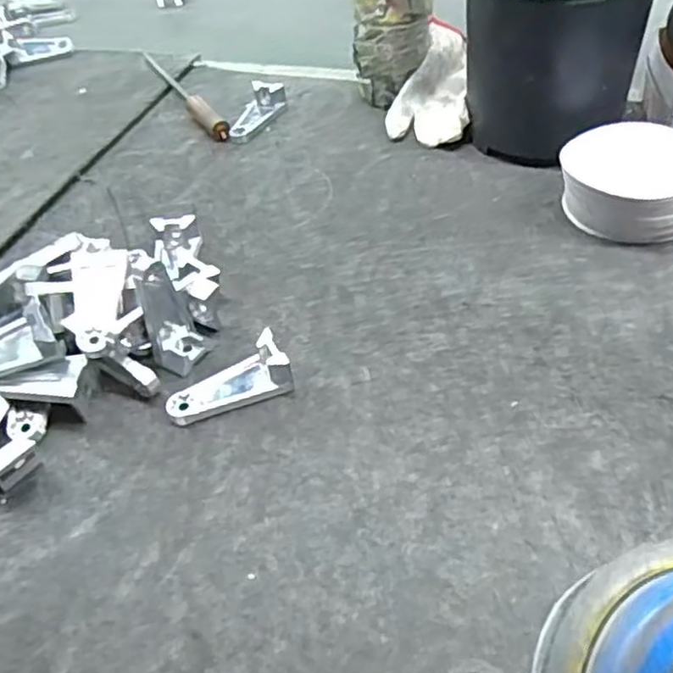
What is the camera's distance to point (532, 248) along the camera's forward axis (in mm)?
618

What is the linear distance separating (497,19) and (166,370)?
43.1 cm

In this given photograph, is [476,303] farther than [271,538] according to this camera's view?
Yes

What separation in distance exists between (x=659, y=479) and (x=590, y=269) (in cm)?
21.3

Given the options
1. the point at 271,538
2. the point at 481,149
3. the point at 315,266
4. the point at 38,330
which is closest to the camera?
the point at 271,538

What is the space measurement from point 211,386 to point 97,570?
15.6 centimetres

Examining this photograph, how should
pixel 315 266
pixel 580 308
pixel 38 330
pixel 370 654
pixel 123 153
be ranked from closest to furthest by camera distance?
1. pixel 370 654
2. pixel 38 330
3. pixel 580 308
4. pixel 315 266
5. pixel 123 153

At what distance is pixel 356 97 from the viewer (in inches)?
34.03

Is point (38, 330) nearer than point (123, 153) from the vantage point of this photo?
Yes

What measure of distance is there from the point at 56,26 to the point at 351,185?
2.636 ft

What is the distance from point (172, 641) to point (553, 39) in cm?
57.9

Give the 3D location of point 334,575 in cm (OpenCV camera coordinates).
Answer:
(-0.1, 14.7, 41.9)

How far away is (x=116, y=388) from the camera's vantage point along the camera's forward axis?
0.54m

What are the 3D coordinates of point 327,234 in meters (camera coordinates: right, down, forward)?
(-0.009, -0.100, 0.666)

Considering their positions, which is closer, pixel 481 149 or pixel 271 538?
pixel 271 538

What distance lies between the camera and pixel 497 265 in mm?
607

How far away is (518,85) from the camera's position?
0.65 metres

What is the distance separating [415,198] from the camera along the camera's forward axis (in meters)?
0.69

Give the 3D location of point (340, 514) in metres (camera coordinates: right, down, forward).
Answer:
(0.003, 0.117, 0.447)

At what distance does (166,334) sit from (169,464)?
0.12 meters

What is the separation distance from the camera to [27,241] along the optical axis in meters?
0.70

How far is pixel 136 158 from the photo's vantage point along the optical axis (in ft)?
2.64

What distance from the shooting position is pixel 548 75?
0.64m
